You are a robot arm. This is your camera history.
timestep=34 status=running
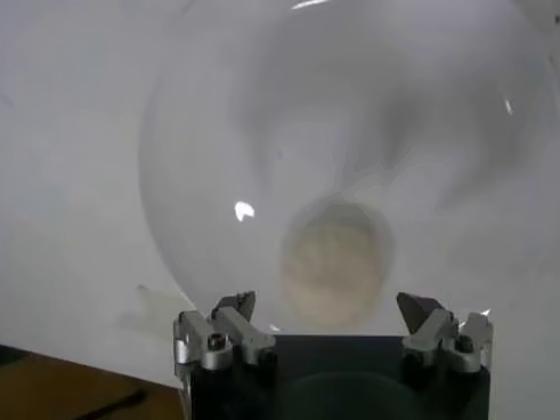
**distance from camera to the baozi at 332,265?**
30.2 centimetres

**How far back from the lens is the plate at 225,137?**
29.3 centimetres

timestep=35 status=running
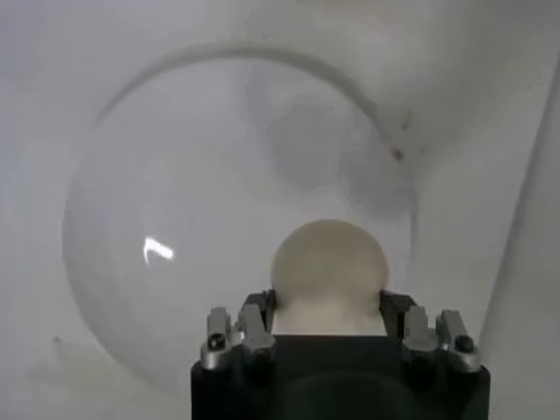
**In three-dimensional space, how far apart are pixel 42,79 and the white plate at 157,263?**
19.1 centimetres

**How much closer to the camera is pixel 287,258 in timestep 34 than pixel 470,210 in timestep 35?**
7.6 centimetres

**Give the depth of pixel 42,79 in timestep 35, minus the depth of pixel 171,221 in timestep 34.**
5.4 centimetres

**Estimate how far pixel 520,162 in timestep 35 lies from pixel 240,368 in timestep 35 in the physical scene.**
37.8 centimetres

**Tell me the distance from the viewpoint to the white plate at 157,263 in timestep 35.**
35.7 centimetres

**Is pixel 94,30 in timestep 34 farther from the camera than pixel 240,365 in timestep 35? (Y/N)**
Y

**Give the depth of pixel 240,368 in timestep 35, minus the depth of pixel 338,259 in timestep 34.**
-15.4 centimetres

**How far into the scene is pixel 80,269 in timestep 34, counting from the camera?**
33.3 centimetres

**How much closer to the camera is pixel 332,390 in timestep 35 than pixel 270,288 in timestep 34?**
17.9 centimetres

